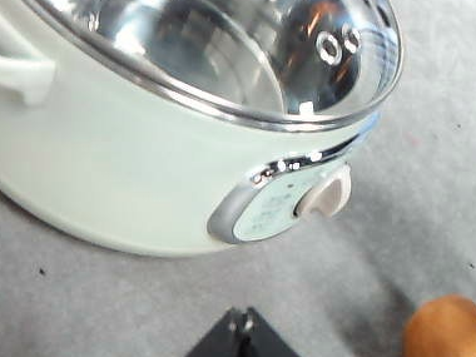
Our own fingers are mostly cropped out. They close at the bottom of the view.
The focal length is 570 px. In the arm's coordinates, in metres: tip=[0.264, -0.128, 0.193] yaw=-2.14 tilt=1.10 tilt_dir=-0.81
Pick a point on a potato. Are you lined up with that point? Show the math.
Potato: at (447, 343)
Spot straight below the gripper: below the image
Gap right in the image ≈ 0.201 m
Gap up in the image ≈ 0.105 m
Image right, in the arm's axes = (cos(yaw), sin(yaw)) = (cos(-2.14), sin(-2.14)) = (-0.539, -0.842)
Image up, in the arm's axes = (-sin(yaw), cos(yaw)) = (0.842, -0.539)
Move = gap right · image right + gap up · image up = 0.201 · (-0.539, -0.842) + 0.105 · (0.842, -0.539) = (-0.020, -0.226) m
Goal = tip + move = (0.264, -0.128) + (-0.020, -0.226) = (0.244, -0.354) m
Length of the move = √((-0.020)² + (-0.226)²) = 0.227 m
Lined up (within 0.02 m)? 0.227 ≥ 0.02, so no
